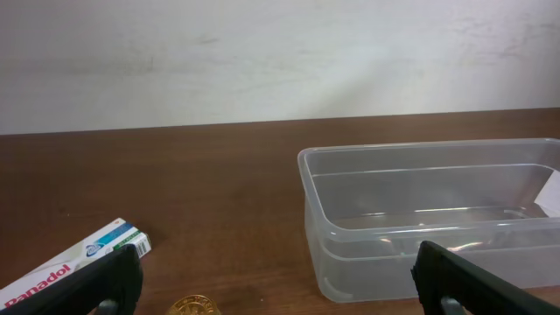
How far forward until the jaws are level with the box near (119, 234)? A rough figure will do. Don't use digits.
Sixteen centimetres

whats the distance to the container near (448, 192) from the gripper fingers
A rough figure will do. Don't use digits.
Thirty-three centimetres

Compared with the jaws, is the box near (119, 234) on the left or the right?
Left

